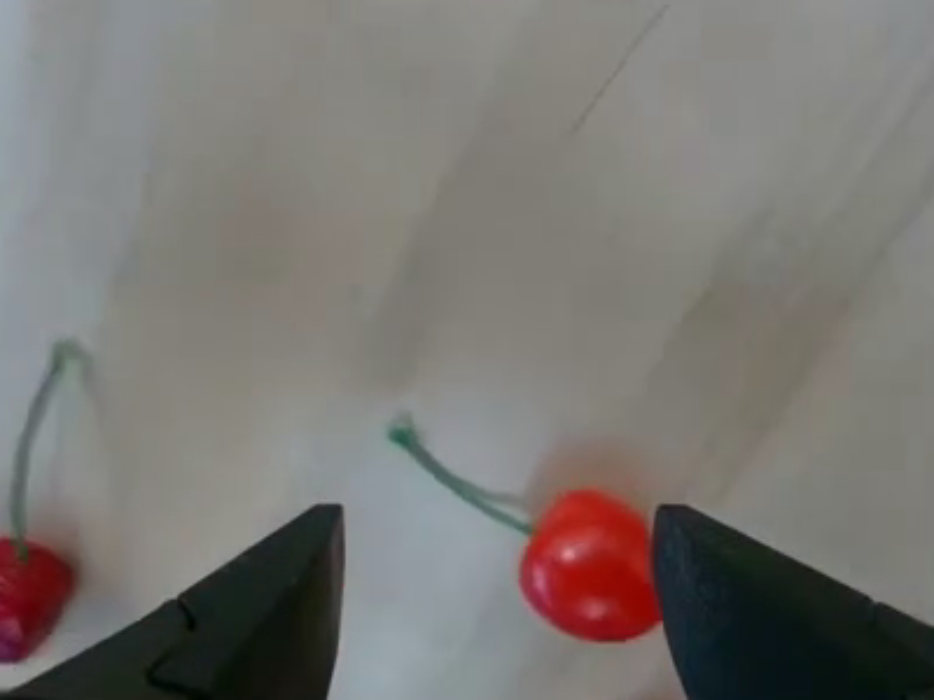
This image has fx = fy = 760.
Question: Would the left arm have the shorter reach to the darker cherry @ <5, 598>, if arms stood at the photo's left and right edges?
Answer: yes

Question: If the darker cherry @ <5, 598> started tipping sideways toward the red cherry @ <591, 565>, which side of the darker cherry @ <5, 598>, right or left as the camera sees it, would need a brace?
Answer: right

